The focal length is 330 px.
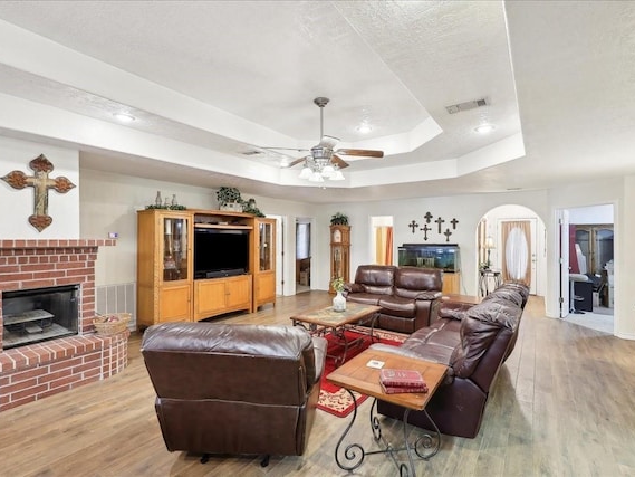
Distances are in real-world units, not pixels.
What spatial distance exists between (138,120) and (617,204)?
6360 mm

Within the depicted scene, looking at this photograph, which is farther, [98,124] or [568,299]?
[568,299]

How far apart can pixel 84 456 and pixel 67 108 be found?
2.86m

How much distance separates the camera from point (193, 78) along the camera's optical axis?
2.91 m

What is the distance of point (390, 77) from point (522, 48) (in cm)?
142

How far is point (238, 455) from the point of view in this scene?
7.35 ft

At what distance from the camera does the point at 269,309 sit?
6.66 meters

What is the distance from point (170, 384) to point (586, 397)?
3.51 meters

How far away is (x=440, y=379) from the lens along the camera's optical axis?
6.73 feet

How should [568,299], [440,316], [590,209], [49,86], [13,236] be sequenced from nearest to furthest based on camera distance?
1. [49,86]
2. [13,236]
3. [440,316]
4. [568,299]
5. [590,209]

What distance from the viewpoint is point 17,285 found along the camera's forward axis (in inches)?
123

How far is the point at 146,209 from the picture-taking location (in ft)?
16.7

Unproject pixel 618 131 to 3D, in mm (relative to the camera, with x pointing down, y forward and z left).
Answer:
(-892, 2687, -2511)

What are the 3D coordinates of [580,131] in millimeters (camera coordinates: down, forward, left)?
(-896, 2710, -2206)

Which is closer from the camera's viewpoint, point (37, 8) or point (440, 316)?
point (37, 8)

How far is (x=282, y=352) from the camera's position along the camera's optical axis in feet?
5.91

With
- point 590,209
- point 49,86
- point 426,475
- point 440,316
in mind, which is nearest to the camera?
point 426,475

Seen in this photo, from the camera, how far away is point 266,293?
669 cm

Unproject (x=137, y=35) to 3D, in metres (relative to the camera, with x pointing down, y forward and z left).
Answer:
(-1.39, 2.30, 1.22)

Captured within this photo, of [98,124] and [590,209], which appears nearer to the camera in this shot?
[98,124]

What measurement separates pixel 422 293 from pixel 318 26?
4.17 meters

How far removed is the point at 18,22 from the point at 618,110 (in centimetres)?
410

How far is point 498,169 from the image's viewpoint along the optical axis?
4351 mm
